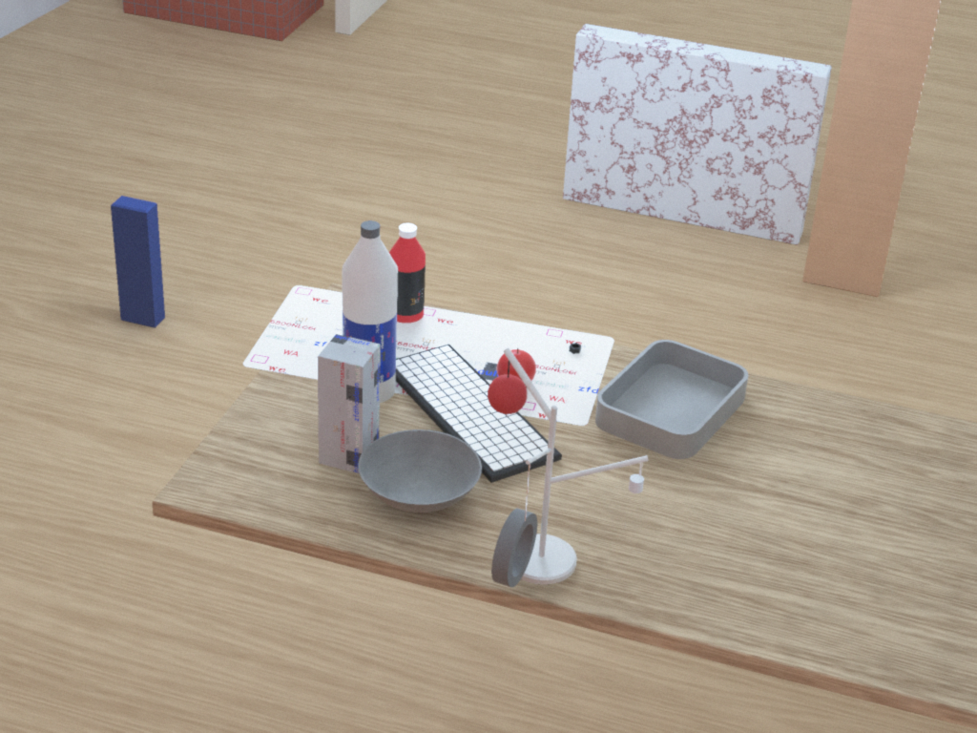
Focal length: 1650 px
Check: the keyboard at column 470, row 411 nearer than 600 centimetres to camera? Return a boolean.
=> True
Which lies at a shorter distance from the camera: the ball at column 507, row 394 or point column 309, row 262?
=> The ball at column 507, row 394.
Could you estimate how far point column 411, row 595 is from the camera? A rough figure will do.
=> 345 centimetres.
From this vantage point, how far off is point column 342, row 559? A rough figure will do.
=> 241 centimetres.
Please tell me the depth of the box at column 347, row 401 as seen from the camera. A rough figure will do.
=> 249 centimetres.
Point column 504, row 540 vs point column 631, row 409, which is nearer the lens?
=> Point column 504, row 540.
